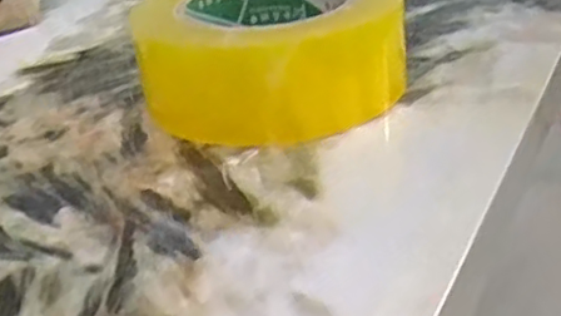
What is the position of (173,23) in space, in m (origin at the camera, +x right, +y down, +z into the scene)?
(-0.045, -0.057, 0.327)

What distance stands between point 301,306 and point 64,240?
9.0cm

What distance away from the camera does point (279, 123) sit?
0.302 m

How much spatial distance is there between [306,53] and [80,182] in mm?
98

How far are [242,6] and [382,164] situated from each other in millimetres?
136

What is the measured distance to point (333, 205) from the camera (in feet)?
0.865

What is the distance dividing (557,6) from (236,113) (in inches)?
8.64

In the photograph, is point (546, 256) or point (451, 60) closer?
point (451, 60)

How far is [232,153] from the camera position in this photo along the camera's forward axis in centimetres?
30.4

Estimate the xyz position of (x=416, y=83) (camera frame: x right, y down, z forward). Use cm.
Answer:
(6.2, -3.4, 34.8)

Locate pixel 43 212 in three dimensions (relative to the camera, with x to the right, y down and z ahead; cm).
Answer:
(-8.4, 1.9, 28.0)

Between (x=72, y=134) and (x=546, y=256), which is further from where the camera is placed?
(x=546, y=256)

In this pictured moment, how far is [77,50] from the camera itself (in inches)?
17.14

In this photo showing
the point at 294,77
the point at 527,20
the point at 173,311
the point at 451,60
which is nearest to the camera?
the point at 173,311

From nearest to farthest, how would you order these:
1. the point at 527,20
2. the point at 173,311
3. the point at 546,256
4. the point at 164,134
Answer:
the point at 173,311 < the point at 164,134 < the point at 527,20 < the point at 546,256

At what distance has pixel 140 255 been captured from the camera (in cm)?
24.9

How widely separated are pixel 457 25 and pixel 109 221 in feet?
0.743

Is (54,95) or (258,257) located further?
(54,95)

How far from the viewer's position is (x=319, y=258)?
9.36 inches

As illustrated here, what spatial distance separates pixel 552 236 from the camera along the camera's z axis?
5.112ft

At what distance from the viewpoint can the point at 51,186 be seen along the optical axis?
297mm

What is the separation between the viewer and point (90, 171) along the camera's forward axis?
12.02 inches

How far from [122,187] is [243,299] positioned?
0.287 ft
